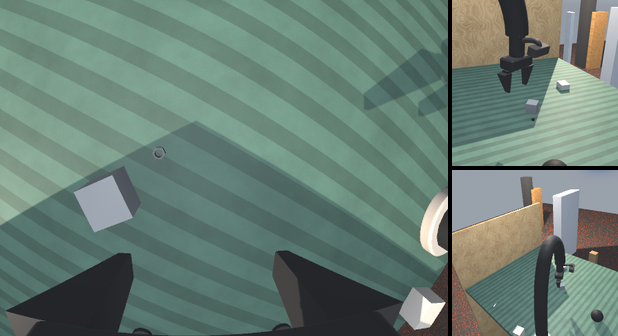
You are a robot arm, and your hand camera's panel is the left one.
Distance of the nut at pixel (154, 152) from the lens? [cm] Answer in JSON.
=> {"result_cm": 21.6}
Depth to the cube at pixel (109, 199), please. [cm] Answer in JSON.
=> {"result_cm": 18.8}
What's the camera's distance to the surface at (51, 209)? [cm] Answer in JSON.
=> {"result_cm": 21.9}
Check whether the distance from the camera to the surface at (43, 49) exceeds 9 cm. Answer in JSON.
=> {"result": true}
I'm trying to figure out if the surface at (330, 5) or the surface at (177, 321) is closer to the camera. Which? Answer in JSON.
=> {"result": "surface at (330, 5)"}
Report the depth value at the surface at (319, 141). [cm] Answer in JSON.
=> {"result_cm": 23.7}
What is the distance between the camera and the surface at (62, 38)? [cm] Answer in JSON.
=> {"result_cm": 19.0}
